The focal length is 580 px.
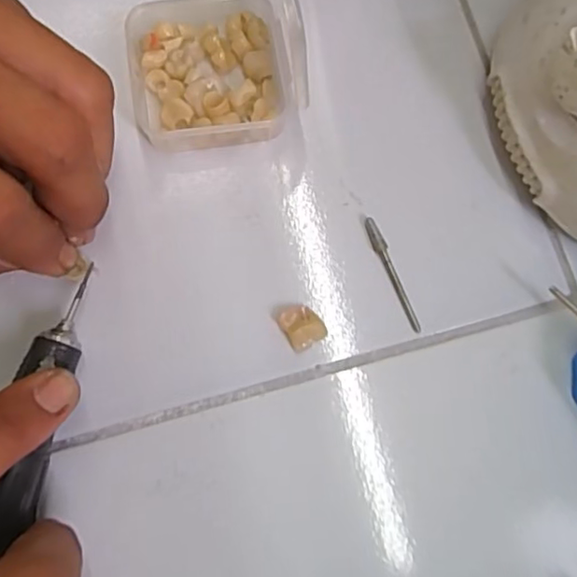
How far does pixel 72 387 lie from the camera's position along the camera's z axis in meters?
0.183

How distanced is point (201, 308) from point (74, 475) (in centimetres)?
6.9

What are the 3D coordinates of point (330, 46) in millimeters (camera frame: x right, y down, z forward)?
(16, -96, 225)

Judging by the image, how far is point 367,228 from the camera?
8.37 inches

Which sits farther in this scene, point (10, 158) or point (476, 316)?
point (476, 316)

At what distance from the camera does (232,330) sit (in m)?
0.210

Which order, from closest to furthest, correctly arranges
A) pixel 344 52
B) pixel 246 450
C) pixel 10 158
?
pixel 10 158, pixel 246 450, pixel 344 52

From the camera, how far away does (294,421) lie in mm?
205

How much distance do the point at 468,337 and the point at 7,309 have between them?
164 mm

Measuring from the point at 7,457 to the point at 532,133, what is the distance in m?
0.189

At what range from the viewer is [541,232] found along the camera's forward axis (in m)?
0.216

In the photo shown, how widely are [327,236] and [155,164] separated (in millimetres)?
70

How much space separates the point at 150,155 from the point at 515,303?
0.478ft

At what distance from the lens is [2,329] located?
0.208 meters

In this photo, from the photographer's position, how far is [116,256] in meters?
0.210

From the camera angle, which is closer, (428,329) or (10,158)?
(10,158)

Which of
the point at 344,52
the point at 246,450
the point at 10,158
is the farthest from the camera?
the point at 344,52

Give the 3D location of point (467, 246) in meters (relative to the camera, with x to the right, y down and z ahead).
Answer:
(0.066, -0.016, 0.215)

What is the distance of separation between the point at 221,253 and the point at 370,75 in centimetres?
9.1

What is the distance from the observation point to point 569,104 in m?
0.167

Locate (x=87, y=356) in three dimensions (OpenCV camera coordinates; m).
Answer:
(-0.070, 0.023, 0.205)

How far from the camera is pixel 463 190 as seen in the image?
0.716 feet
